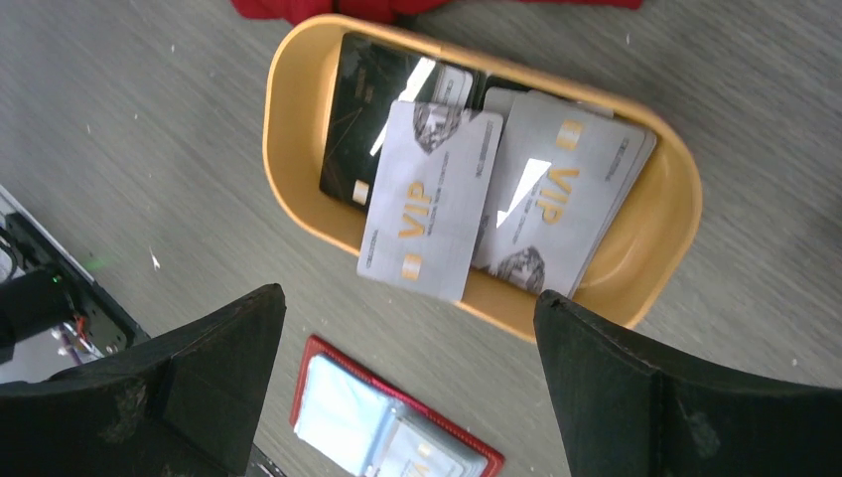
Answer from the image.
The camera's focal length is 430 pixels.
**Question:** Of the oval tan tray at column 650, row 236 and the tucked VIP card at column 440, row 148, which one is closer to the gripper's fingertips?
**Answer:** the tucked VIP card

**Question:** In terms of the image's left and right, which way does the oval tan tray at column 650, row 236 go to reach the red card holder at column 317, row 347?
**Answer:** left

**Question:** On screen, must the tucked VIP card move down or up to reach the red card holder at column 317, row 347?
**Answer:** down

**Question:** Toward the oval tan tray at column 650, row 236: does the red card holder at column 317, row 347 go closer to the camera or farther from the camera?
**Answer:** closer

